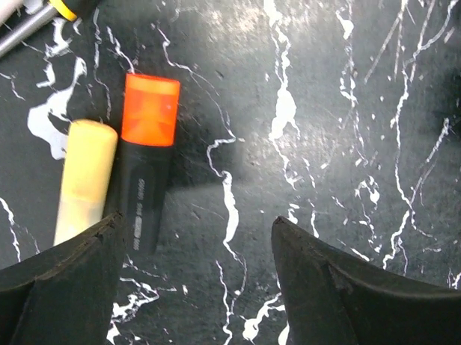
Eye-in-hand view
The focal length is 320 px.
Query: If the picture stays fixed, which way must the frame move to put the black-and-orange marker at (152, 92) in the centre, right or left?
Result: Left
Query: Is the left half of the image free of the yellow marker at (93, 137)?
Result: No
